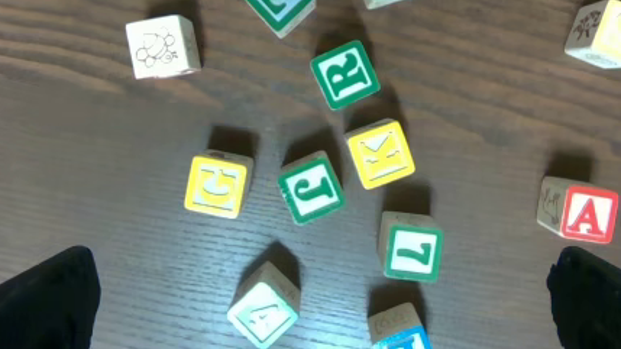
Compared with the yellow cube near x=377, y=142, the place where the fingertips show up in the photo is lower.
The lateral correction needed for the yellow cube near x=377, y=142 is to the right.
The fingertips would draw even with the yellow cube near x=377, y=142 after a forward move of 5.9 inches.
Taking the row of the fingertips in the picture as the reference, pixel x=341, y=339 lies below it.
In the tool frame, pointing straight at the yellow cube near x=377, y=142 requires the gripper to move down.
